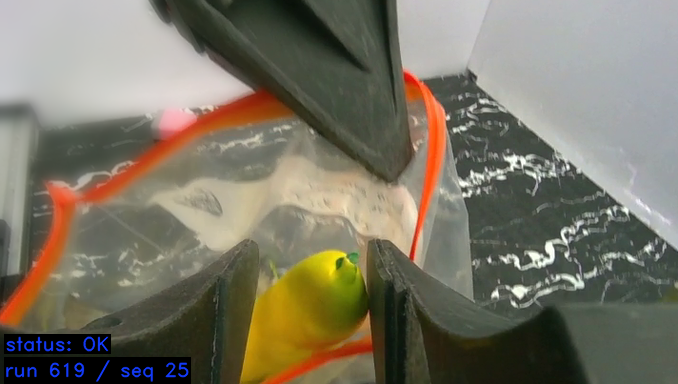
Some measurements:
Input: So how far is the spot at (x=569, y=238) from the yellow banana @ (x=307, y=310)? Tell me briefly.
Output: Looks like 478 millimetres.
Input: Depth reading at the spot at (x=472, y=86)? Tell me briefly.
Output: 763 millimetres from the camera.
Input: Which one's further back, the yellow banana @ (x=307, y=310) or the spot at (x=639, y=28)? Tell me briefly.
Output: It would be the spot at (x=639, y=28).
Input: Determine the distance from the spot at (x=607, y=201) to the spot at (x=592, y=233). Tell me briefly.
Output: 84 millimetres
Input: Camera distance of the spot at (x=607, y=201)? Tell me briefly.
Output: I'd say 576 millimetres.
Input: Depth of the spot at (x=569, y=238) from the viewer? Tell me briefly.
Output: It's roughly 510 millimetres from the lens.
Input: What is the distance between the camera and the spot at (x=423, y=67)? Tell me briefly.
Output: Estimated at 784 millimetres.
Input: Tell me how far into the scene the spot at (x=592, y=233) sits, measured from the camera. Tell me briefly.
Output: That's 524 millimetres.
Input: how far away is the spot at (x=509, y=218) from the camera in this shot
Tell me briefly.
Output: The spot at (x=509, y=218) sits about 521 millimetres away.
